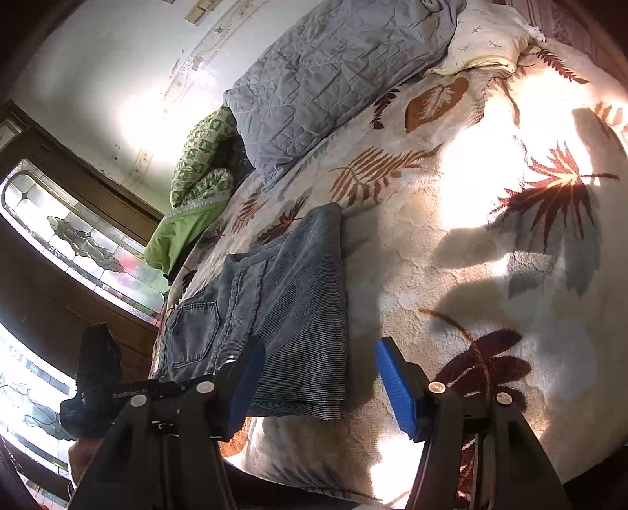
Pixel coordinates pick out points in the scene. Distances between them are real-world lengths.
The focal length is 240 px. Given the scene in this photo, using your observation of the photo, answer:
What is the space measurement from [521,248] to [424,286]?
0.072 m

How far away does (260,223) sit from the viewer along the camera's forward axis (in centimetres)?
45.5

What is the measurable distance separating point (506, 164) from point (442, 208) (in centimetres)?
7.0

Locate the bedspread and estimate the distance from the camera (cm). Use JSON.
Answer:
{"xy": [451, 275], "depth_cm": 13.8}

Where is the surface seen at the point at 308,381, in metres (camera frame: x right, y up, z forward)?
(-0.006, -0.070, 0.151)

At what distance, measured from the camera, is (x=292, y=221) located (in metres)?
0.354

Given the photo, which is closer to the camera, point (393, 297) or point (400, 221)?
point (393, 297)

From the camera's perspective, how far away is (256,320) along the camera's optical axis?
0.791 feet

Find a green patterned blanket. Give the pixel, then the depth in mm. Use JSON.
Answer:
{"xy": [196, 188], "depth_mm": 669}

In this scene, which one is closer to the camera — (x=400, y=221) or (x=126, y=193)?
(x=400, y=221)

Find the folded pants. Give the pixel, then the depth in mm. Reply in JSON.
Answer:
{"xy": [291, 314], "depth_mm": 193}

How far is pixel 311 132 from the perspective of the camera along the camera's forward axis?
44.4 cm

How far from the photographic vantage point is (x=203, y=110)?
75.7 cm

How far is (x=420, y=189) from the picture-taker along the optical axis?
0.631ft

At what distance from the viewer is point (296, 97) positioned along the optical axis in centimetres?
39.4

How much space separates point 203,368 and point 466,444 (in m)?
0.306

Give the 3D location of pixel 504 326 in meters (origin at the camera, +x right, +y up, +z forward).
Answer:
(0.101, -0.027, 0.099)

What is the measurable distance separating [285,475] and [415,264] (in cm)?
21.6

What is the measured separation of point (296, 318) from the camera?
0.609ft

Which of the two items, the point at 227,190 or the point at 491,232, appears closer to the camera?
the point at 491,232
